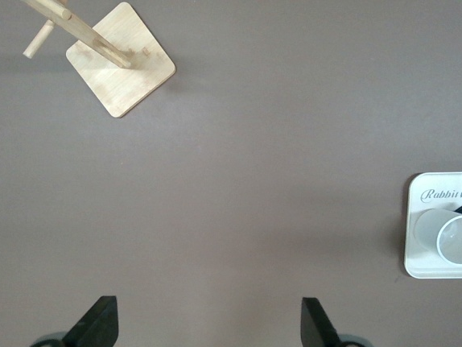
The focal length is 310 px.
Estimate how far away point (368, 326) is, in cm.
67.3
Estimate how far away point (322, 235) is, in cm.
64.8
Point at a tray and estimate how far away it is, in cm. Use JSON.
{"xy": [432, 264], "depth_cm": 64.1}
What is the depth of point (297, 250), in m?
0.65
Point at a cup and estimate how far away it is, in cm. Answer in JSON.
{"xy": [452, 237], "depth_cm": 63.4}
